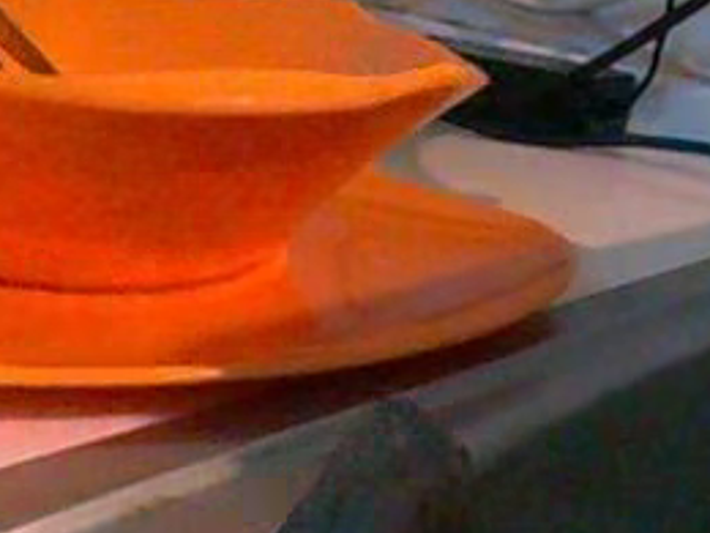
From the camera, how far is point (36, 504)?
~184 millimeters
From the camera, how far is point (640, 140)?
~527 millimeters
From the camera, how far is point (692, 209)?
~445 millimeters
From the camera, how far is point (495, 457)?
~229 millimeters
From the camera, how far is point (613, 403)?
~265 millimeters
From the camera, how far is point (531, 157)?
~513 millimeters
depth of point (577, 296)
~328 millimeters
